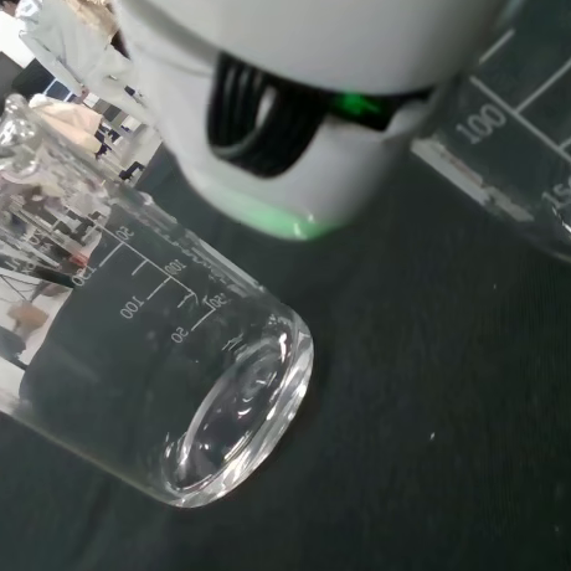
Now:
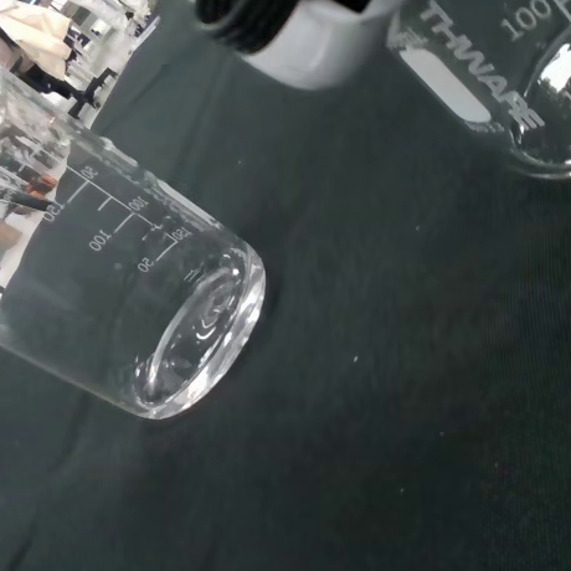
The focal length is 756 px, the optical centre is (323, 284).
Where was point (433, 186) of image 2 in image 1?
[511, 240]
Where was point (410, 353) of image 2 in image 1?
[501, 428]
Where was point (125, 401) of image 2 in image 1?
[154, 486]
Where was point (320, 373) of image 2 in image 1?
[386, 453]
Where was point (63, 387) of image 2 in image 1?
[83, 473]
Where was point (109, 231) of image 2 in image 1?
[143, 297]
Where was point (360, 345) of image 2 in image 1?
[435, 420]
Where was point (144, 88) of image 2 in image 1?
[175, 168]
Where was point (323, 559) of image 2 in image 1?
out of view
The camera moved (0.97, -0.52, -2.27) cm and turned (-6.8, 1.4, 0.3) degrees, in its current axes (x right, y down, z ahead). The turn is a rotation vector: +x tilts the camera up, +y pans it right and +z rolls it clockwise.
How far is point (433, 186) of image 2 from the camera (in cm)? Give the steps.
Match in image 1: (511, 240)
Lens distortion: small
Corrected for the turn = (511, 240) rotated by (6.8, -1.4, -0.3) degrees = (494, 148)
Parallax in x = 494 − 433 = 61 px
Pixels from centre = 494 − 323 = 171 px
Depth = (focal length × move right − pixels from centre × move ahead) ÷ parallax = (756 × 0.97 − 171 × (-2.27)) ÷ 61 = (733.32 − (-388.17)) ÷ 61 = 1121.49 ÷ 61 = 18.4 cm
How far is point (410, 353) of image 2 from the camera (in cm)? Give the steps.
Match in image 1: (501, 428)
Lens distortion: small
Corrected for the turn = (501, 428) rotated by (6.8, -1.4, -0.3) degrees = (480, 335)
Parallax in x = 480 − 410 = 70 px
Pixels from centre = 480 − 323 = 157 px
Depth = (focal length × move right − pixels from centre × move ahead) ÷ parallax = (756 × 0.97 − 157 × (-2.27)) ÷ 70 = (733.32 − (-356.39)) ÷ 70 = 1089.71 ÷ 70 = 15.6 cm
